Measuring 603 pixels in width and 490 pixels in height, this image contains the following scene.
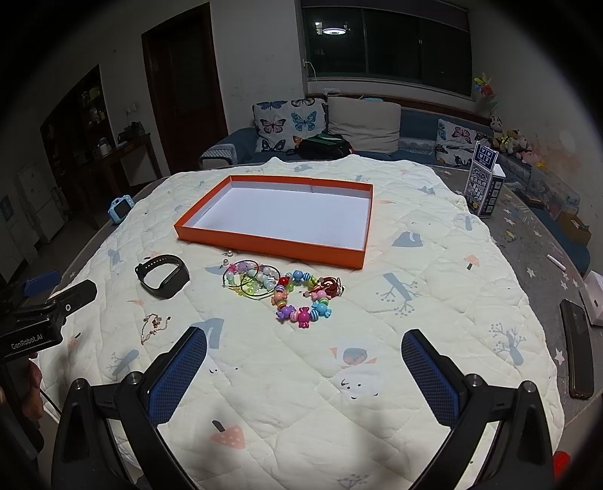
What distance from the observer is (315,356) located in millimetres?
201

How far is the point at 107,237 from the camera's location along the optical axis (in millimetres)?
414

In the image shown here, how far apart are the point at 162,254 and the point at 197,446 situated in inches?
11.57

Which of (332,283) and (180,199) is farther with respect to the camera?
(180,199)

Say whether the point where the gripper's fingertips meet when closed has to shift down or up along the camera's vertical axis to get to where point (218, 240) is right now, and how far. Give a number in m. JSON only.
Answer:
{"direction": "up", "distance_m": 0.066}

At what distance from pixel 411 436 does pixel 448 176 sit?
1.989 feet

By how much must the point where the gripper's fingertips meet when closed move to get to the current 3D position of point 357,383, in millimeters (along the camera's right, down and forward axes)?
(46, 69, 47)

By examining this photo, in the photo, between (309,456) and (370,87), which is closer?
(309,456)

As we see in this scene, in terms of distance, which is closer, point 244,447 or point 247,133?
point 244,447

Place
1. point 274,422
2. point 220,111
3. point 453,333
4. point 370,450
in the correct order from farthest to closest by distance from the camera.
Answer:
point 220,111 > point 453,333 > point 274,422 > point 370,450

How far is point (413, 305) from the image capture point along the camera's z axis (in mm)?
229

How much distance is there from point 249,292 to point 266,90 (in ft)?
7.06

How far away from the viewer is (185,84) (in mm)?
1628

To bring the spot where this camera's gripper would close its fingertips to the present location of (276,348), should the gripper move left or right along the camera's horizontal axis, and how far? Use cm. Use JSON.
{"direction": "left", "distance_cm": 2.7}

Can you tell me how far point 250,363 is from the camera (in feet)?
0.65

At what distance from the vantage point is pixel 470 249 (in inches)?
10.96

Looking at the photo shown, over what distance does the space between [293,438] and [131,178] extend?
3414 millimetres

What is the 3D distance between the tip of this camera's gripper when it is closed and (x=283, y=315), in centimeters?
10.7

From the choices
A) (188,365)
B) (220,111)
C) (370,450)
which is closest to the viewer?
(188,365)

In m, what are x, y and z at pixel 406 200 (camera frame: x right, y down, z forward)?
(0.192, -0.112, 0.391)

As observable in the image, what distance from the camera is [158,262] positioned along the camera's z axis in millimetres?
311

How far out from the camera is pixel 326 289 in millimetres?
251

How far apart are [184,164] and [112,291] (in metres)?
2.54

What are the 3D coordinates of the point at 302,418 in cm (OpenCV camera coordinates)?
(0.0, 12.9, 15.8)

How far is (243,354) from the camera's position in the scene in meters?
0.21

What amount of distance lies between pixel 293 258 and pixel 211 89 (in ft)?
7.67

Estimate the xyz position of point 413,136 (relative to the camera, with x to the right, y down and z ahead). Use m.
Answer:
(0.981, -1.099, 1.663)
